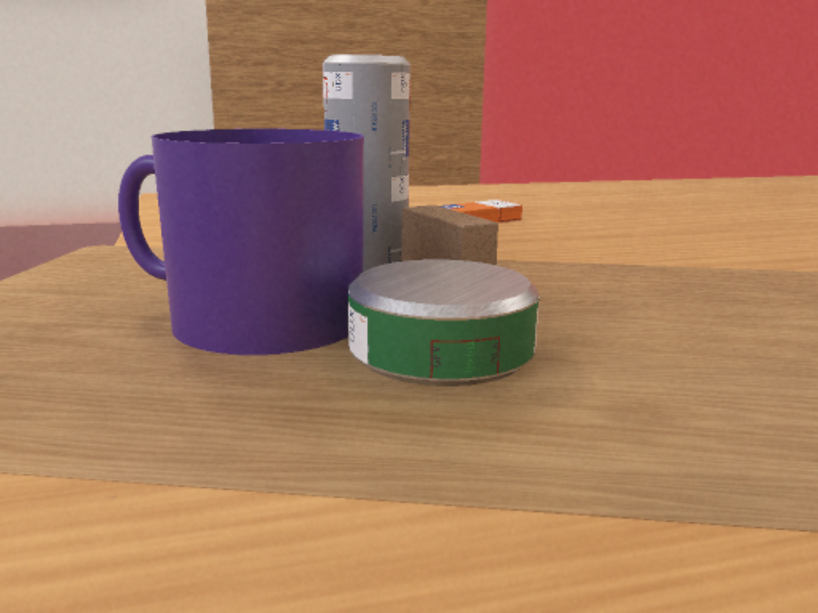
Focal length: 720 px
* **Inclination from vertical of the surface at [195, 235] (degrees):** 1°
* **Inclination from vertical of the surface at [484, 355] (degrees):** 0°
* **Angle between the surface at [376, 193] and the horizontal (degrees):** 90°
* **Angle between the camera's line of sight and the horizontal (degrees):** 17°
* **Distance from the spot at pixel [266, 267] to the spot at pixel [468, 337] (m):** 0.096 meters
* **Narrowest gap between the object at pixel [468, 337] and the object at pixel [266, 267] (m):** 0.006 meters
